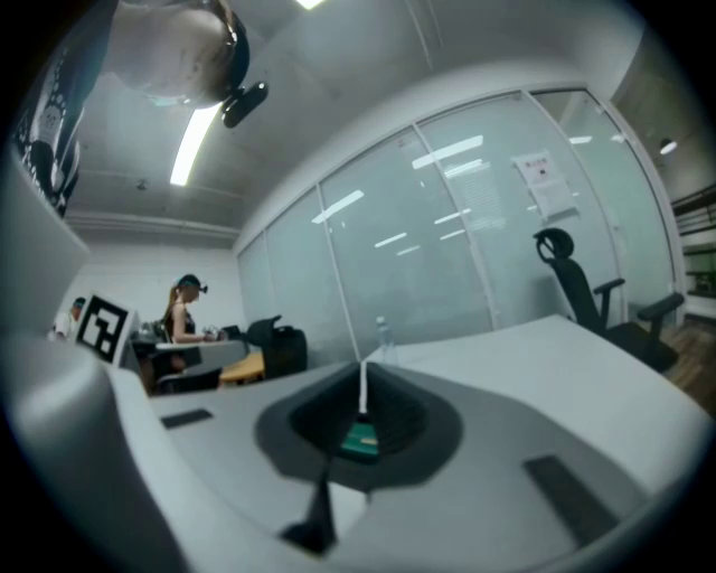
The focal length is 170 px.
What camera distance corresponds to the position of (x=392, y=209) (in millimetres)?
1220

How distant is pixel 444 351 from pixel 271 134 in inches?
125.01

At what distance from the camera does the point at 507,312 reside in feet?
2.761

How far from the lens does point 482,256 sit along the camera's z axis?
91.8 centimetres

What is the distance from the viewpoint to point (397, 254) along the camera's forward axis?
47.72 inches

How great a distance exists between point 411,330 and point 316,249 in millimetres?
1157

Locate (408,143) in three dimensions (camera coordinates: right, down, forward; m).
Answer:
(0.386, -1.110, 1.122)

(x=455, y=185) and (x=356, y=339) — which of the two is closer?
(x=455, y=185)

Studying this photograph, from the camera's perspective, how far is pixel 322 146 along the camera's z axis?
159.5 cm

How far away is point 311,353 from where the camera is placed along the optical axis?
1705 mm

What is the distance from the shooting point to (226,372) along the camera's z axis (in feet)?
3.554

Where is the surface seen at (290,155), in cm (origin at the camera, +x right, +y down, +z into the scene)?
(-97.6, -171.8, 189.7)

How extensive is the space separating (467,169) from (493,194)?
0.834 ft

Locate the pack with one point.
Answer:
(359, 440)

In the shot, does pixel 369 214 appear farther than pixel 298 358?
Yes

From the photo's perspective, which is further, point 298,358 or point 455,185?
point 455,185

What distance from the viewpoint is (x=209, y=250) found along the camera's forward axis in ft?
7.929

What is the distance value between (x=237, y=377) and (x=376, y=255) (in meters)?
1.412

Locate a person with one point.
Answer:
(185, 309)
